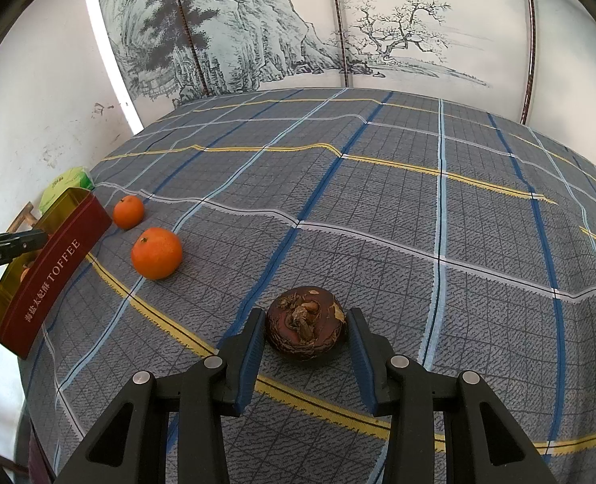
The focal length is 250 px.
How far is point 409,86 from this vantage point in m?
0.490

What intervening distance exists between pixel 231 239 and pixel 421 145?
0.763 ft

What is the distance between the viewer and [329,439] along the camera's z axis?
8.5cm

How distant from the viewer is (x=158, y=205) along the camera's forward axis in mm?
242

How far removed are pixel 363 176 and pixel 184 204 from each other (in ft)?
0.576

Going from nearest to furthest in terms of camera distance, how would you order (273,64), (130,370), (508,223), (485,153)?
(130,370) → (508,223) → (485,153) → (273,64)

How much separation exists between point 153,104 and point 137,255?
1.055m

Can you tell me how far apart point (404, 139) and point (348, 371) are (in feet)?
0.861

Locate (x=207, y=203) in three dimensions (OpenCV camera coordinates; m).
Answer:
(-0.086, -0.037, 0.222)

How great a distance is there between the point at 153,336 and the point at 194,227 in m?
0.100

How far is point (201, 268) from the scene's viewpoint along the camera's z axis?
16.7cm

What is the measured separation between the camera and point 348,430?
86mm

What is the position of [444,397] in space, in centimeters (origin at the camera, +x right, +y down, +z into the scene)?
(4.7, 5.0, 5.7)

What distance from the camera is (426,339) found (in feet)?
0.360

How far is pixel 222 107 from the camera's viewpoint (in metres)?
0.505

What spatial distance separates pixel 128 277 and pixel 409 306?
0.703 ft

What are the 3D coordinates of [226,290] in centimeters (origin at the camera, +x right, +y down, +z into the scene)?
(-4.6, 3.1, 15.1)

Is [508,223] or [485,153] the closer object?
[508,223]

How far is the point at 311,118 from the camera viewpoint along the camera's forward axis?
34.2 centimetres

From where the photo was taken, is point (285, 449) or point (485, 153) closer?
point (285, 449)

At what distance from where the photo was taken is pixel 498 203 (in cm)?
16.7

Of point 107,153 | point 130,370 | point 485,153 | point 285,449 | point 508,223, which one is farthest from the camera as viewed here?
point 107,153

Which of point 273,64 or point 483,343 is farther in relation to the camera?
point 273,64
